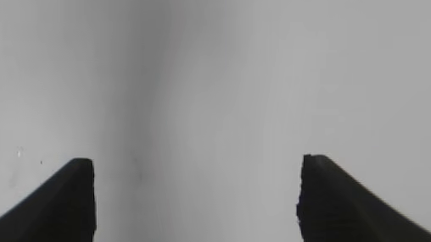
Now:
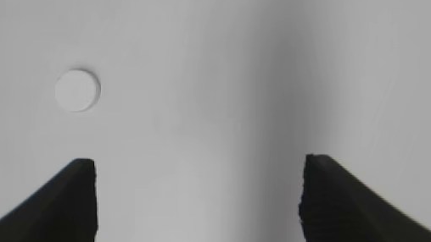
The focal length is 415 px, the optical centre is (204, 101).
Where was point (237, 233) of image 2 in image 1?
out of view
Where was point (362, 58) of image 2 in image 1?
hidden
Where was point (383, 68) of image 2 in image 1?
hidden
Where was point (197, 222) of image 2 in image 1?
out of view
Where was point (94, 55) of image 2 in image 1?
out of view
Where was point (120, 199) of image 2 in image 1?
out of view
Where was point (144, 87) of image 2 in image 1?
hidden
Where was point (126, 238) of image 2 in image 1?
out of view
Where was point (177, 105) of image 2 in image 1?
hidden
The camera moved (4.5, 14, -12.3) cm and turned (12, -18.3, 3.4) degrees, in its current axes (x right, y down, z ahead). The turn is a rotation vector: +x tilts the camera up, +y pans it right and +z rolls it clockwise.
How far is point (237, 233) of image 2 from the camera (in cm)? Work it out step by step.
Same point in image 1: out of view, so can't triangulate
Estimated depth: about 37.7 cm
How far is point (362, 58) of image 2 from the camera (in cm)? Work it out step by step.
Same point in image 1: hidden, so can't triangulate
Estimated depth: about 38.1 cm
